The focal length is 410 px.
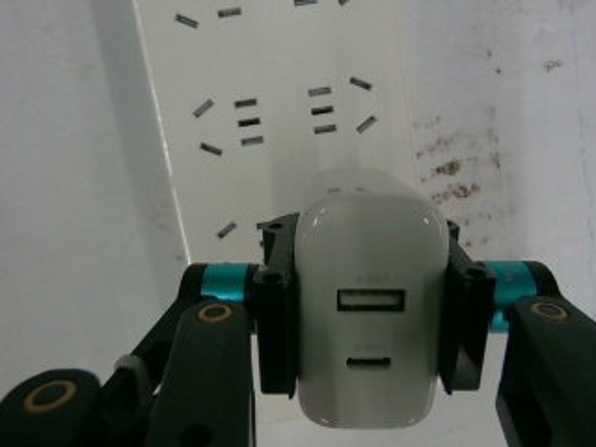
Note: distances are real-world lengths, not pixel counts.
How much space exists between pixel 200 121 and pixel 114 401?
0.098 metres

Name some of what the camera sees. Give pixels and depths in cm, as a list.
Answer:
- white rounded plastic USB charger (371, 308): 8.1 cm

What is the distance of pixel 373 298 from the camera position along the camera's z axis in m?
0.081

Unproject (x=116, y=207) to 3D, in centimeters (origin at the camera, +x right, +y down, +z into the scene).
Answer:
(-7.5, -0.7, 17.1)

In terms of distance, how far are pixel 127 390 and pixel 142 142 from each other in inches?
4.87

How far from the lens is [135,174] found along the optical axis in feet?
0.553

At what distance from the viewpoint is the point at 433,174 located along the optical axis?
0.169 meters

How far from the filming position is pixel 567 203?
17.2cm

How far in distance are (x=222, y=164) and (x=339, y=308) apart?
78 mm

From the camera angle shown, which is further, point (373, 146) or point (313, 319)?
point (373, 146)

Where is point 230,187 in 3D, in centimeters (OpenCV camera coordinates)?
(-2.3, -1.3, 14.1)

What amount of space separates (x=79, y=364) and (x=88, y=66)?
0.126 m

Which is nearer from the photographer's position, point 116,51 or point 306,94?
point 306,94

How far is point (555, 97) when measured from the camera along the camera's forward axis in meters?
0.166

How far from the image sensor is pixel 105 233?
0.564 ft

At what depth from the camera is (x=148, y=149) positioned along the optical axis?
0.167 meters

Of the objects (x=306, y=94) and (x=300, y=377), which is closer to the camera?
(x=300, y=377)

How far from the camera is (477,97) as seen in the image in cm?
16.5
